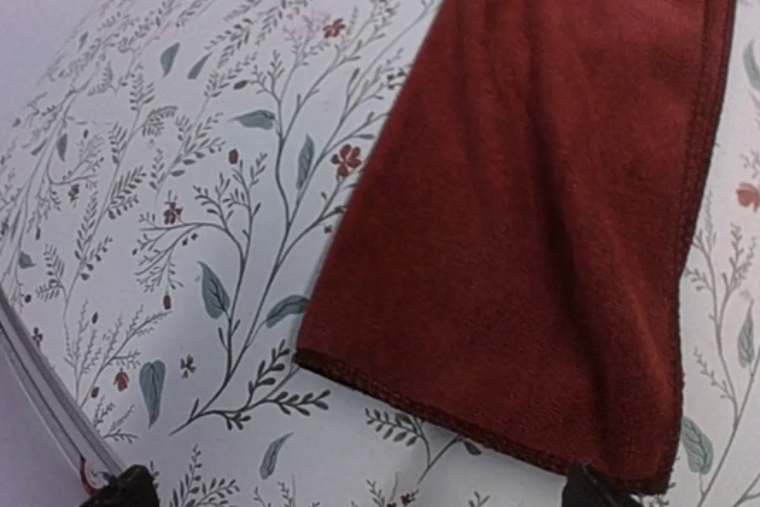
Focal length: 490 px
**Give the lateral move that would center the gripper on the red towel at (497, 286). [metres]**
0.050 to the right

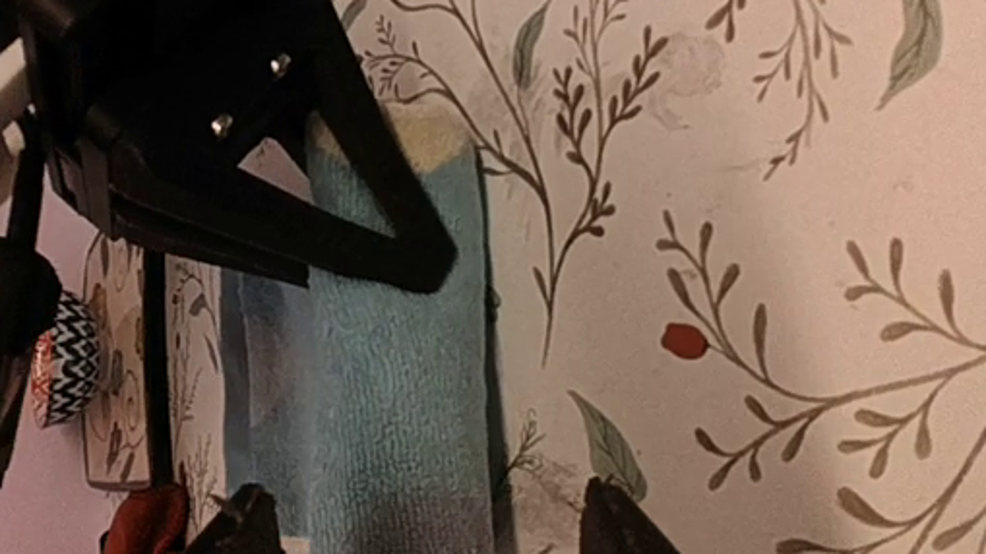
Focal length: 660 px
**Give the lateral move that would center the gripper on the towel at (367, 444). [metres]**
0.014 to the left

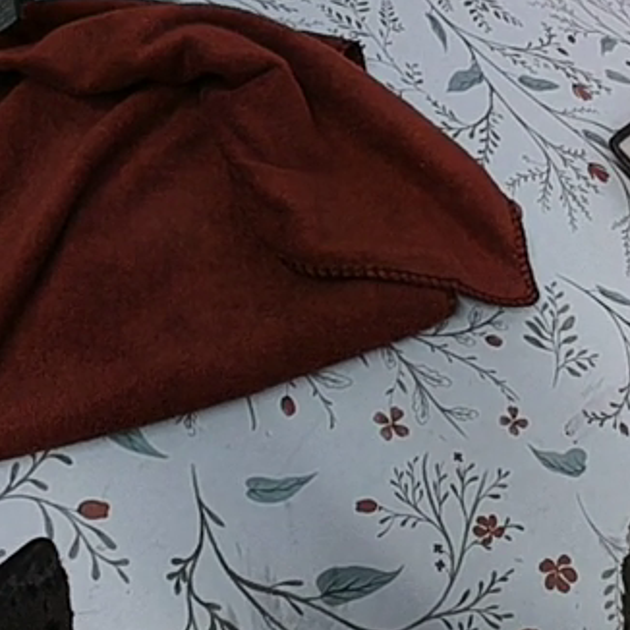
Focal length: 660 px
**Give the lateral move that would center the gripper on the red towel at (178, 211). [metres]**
0.070 to the left

